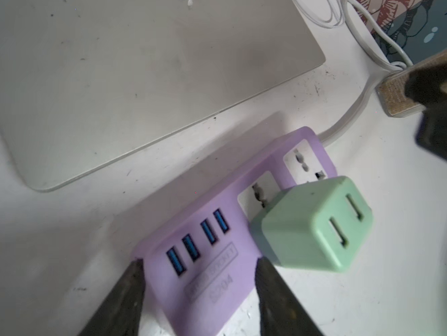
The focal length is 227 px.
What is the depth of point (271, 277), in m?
0.080
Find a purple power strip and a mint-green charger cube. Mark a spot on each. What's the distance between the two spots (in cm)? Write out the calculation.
Purple power strip: at (212, 275), depth ≈ 11.2 cm
Mint-green charger cube: at (313, 232), depth ≈ 9.4 cm
Difference across the image ≈ 4.9 cm
Depth difference = 11.2 - 9.4 = 1.8 cm
Total distance = √(difference across the image² + depth difference²) = √(4.9² + 1.8²) = 5.2 cm
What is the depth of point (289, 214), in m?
0.108
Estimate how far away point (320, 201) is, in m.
0.103
